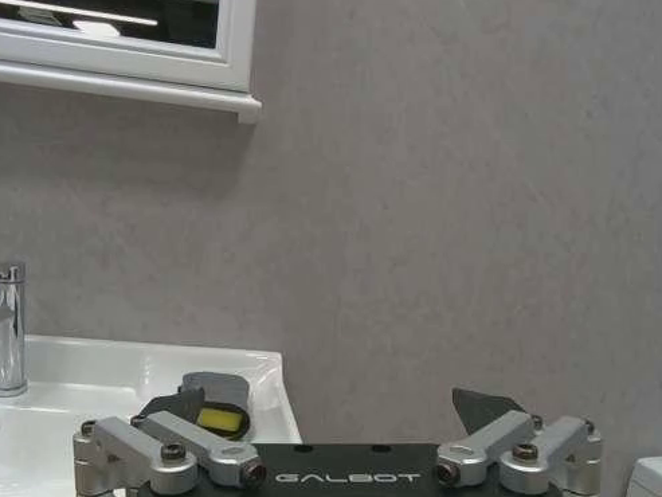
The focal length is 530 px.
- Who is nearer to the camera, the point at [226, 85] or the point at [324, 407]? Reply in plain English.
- The point at [226, 85], I think.
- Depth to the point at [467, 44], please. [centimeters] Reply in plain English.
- Estimated at 89.7cm.
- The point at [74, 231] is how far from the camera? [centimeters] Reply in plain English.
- The camera is 80.3cm from the point at [74, 231].
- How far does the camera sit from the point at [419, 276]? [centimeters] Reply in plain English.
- Roughly 91.3cm from the viewpoint.
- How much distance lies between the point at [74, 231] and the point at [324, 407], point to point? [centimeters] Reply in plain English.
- Close to 50.6cm.
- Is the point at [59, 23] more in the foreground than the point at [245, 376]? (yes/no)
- yes
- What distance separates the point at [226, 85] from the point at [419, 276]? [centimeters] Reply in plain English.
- Best guess: 44.4cm.
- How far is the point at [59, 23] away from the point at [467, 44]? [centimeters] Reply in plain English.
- It's about 62.7cm.
